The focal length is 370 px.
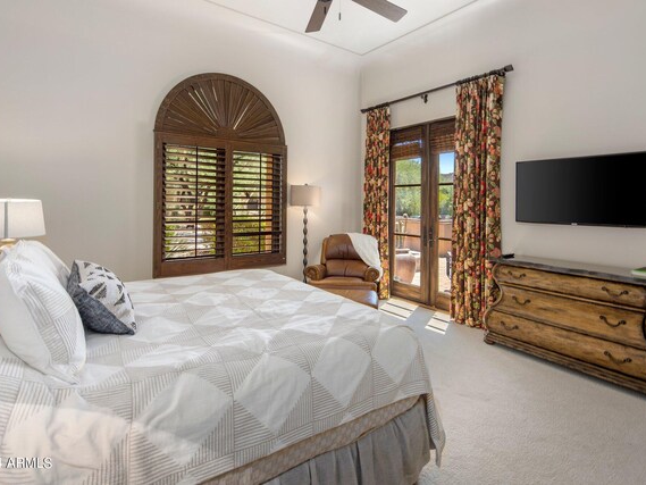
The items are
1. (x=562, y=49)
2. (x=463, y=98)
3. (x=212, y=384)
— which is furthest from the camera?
(x=463, y=98)

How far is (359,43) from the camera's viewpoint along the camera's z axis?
15.5 ft

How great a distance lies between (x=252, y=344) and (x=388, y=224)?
12.8 feet

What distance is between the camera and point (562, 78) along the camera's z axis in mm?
3285

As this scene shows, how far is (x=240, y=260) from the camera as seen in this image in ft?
14.4

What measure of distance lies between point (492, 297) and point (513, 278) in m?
0.52

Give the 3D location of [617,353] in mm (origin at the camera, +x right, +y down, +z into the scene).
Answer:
(2159, 817, 2621)

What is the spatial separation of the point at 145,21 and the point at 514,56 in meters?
3.72

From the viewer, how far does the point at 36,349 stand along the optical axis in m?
1.21

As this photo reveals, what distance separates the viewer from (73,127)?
11.3 feet

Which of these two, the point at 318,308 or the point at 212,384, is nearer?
the point at 212,384

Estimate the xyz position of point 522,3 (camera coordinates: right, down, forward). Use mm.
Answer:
(1966, -2343, 3540)

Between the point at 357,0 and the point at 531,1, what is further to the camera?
the point at 531,1

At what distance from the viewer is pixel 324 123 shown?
200 inches

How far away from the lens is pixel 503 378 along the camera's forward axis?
282 cm

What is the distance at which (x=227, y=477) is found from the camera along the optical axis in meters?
1.18

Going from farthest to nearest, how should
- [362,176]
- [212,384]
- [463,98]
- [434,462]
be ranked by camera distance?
[362,176]
[463,98]
[434,462]
[212,384]

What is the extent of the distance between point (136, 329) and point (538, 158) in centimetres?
365

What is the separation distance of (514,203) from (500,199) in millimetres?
160

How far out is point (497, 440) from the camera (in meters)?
2.08

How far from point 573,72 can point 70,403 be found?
4160 millimetres

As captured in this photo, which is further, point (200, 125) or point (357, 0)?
point (200, 125)

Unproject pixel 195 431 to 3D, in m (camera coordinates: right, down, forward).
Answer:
(-0.39, 0.58, 1.14)
